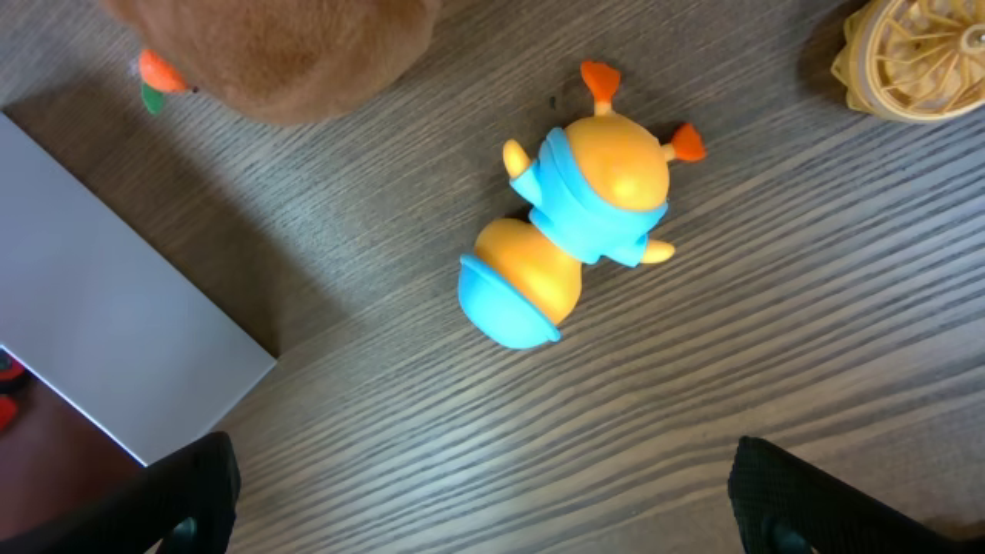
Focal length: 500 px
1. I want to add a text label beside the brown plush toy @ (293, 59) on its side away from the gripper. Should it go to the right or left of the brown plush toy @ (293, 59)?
Left
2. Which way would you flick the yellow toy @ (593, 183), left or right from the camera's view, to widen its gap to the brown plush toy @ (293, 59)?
Right
